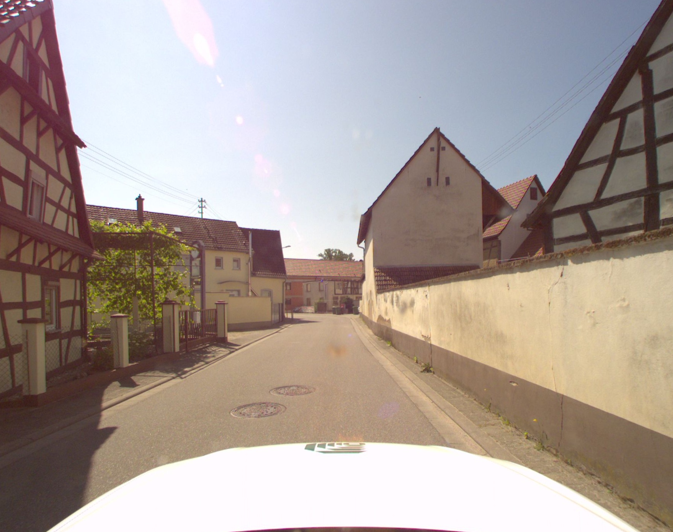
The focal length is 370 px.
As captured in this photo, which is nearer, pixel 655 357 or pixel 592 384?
pixel 655 357

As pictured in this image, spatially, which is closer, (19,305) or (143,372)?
(19,305)

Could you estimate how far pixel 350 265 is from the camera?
79.8 meters

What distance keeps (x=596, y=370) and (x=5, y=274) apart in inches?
334

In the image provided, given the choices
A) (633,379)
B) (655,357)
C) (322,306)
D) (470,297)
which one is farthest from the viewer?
(322,306)

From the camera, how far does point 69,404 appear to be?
5923 mm

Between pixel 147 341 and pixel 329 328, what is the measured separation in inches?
552

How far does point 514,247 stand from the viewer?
28470 mm

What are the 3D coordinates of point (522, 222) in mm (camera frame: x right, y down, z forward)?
(4891, -1097, 10011)

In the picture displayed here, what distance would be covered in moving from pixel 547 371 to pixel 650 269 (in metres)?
1.50

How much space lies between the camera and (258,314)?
25063 millimetres

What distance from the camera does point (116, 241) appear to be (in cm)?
1250

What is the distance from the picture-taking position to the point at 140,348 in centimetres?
961

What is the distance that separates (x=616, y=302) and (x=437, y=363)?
4814mm

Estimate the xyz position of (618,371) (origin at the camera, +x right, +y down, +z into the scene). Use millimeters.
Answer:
(2071, 771, 2707)

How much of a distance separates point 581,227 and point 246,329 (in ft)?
64.1

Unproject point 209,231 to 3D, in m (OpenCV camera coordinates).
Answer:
(-10.69, -2.79, 31.60)

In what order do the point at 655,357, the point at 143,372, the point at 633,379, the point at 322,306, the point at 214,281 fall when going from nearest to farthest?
the point at 655,357
the point at 633,379
the point at 143,372
the point at 214,281
the point at 322,306

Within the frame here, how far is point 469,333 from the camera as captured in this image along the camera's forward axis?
565 centimetres

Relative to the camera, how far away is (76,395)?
250 inches

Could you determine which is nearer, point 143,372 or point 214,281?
point 143,372

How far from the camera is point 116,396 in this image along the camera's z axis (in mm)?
6373

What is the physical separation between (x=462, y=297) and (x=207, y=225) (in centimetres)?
2981
